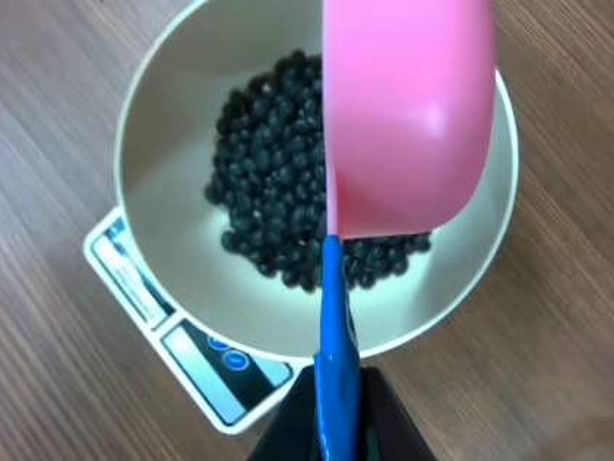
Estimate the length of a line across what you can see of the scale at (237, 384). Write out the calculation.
True size ≈ 15.1 cm
Edge pixels: (85, 244), (268, 410)
Size in the image = √((268 - 85)² + (410 - 244)²) = 247 px
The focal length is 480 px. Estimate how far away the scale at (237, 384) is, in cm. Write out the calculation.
Distance from the camera = focal length · true size / size in the image = 480 · 15.1 / 247 = 29.3 cm
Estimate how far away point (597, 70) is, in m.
0.287
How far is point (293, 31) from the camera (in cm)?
23.9
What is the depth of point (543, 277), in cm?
28.3
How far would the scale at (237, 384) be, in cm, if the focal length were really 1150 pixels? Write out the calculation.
Distance from the camera = focal length · true size / size in the image = 1150 · 15.1 / 247 = 70.3 cm
